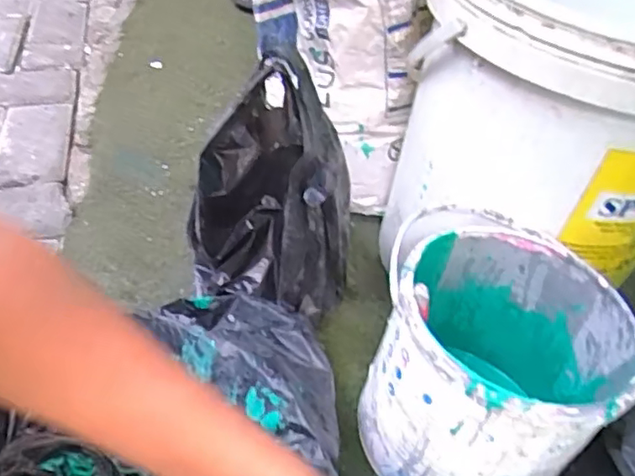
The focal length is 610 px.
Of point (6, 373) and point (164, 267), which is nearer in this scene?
point (6, 373)

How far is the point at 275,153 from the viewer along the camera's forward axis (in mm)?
575

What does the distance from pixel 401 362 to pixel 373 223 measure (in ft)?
1.076

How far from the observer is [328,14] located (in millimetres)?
658

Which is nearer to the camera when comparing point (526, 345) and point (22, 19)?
point (526, 345)

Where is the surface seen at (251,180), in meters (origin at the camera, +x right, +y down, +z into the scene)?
(-0.065, -0.057, 0.591)

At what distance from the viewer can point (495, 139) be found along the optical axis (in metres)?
0.528

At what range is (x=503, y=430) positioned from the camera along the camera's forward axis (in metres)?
0.439

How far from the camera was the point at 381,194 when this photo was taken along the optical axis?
78.4cm

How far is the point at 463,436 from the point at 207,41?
2.973ft

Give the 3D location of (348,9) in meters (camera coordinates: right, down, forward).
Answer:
(0.034, -0.248, 0.648)

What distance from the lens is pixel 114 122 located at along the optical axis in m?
0.927

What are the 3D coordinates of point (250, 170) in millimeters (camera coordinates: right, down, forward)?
(-65, -65, 583)

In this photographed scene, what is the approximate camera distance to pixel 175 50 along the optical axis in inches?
42.92

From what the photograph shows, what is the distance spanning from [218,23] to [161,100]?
0.294 m

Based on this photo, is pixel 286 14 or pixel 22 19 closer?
pixel 286 14

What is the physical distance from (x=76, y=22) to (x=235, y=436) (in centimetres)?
113.3

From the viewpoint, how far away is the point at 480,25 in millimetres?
486

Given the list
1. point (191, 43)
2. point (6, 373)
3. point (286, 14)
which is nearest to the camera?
point (6, 373)

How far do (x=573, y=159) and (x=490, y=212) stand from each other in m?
0.090

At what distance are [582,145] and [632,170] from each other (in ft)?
0.179

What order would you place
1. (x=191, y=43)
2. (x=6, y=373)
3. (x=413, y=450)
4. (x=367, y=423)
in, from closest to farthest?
(x=6, y=373) < (x=413, y=450) < (x=367, y=423) < (x=191, y=43)

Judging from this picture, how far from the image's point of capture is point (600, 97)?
45.2cm
